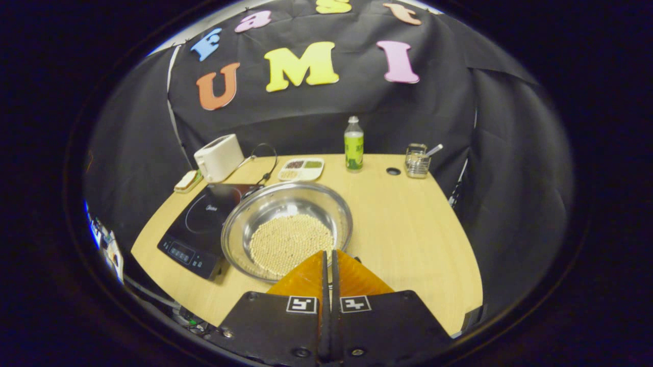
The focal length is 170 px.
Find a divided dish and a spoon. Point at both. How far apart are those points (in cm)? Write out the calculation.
Divided dish: pixel (301, 169), depth ≈ 60.9 cm
Spoon: pixel (435, 150), depth ≈ 42.8 cm
Offset in the image plane ≈ 44.5 cm
Depth offset = 60.9 − 42.8 = 18.1 cm
Total distance = √(offset in the image plane² + depth offset²) = √(44.5² + 18.1²) = 48.0 cm
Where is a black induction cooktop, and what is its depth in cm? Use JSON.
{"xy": [202, 224], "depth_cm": 35.4}
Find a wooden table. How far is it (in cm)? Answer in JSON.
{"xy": [418, 239], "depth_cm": 31.2}
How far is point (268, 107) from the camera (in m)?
0.713
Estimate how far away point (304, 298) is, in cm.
6.5
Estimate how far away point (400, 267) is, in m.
0.264
